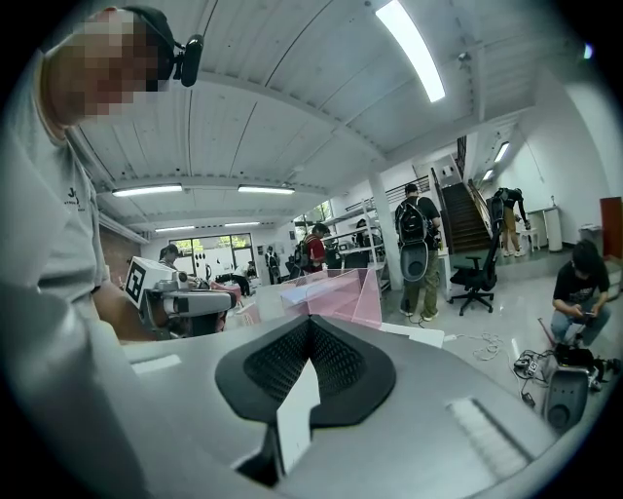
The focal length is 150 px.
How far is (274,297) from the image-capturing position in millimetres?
1408

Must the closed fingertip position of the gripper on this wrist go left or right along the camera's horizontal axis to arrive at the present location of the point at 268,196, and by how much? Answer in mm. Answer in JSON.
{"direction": "left", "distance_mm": 1265}

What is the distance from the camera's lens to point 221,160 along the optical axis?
6.740 ft

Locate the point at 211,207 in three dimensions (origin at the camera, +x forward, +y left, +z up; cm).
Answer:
(374.0, 294.2, 109.0)

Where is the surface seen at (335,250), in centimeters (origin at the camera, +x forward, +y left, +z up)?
(193.1, -29.4, -8.3)

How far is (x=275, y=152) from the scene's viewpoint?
2231 mm

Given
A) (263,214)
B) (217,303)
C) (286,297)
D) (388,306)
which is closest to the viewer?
(217,303)

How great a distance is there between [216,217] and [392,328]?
16.749 ft

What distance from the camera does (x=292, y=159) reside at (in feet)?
8.27

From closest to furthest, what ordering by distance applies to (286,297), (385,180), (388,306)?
(286,297), (388,306), (385,180)

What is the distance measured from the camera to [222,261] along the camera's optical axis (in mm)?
5450

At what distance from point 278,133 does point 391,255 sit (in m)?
2.98

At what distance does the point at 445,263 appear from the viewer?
1747 mm

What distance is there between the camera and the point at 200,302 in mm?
157

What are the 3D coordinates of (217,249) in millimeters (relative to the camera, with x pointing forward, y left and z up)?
(5397, 3877, -217)

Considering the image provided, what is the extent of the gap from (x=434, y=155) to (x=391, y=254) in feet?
24.80

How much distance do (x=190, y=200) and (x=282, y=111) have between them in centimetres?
316.9

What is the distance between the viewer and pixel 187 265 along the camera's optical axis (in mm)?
4788

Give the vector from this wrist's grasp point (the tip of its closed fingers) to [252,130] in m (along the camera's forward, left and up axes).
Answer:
(1.521, 0.812, 1.606)

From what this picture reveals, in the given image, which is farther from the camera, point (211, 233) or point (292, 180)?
point (211, 233)

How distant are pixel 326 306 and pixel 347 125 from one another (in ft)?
8.04

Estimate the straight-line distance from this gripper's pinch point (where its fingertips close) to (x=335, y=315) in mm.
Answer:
502

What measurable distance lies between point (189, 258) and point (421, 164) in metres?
12.18

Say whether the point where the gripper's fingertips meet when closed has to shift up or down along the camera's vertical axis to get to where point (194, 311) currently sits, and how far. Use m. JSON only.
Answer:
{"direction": "down", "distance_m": 0.033}

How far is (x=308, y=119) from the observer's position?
1.46 metres

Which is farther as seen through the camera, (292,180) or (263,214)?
(263,214)

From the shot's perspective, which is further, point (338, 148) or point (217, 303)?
point (338, 148)
